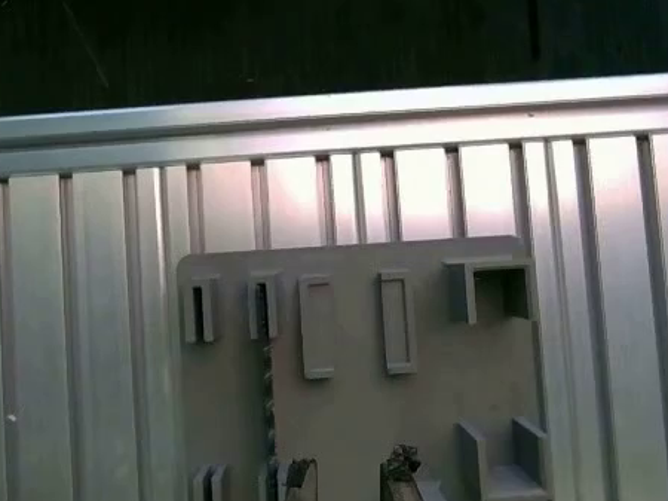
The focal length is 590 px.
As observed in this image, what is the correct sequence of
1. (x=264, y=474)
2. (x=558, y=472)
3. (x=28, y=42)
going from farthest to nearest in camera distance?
(x=28, y=42) → (x=558, y=472) → (x=264, y=474)

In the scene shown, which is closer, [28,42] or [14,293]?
[14,293]

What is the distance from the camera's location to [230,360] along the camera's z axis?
13.64 inches

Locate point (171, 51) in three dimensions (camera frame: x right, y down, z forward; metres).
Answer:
(-0.331, -0.405, 1.171)

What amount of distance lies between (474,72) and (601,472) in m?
0.973

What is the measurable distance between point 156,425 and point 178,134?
177 mm

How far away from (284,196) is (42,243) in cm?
15.0

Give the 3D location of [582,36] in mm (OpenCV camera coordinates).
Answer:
(509, -439, 1209)

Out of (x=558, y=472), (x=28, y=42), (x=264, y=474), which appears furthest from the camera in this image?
(x=28, y=42)

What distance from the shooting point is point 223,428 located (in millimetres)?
345

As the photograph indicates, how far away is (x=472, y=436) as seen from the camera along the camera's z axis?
323 millimetres

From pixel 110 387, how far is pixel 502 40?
1.099m

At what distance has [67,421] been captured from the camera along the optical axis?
0.347 metres

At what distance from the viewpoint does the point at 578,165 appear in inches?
14.55

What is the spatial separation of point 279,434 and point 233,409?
31mm

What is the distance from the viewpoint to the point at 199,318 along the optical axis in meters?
0.332

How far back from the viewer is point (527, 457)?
1.084ft

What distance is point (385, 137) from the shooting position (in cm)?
36.2

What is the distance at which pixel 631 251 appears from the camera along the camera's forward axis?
365 millimetres

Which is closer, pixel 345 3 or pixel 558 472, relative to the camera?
pixel 558 472

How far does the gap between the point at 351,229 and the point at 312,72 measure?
2.925ft

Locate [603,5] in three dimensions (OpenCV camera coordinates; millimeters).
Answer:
(556, -507, 1217)

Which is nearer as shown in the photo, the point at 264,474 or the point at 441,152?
the point at 264,474
